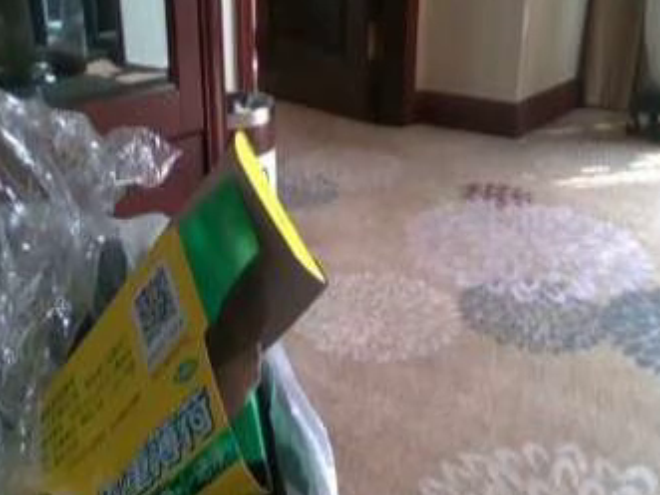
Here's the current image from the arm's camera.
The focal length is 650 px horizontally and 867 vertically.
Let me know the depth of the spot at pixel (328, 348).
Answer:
119.8 cm.
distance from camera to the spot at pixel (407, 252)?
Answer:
157.1 cm.
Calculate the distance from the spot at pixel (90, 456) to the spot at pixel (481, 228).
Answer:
158.9 cm.
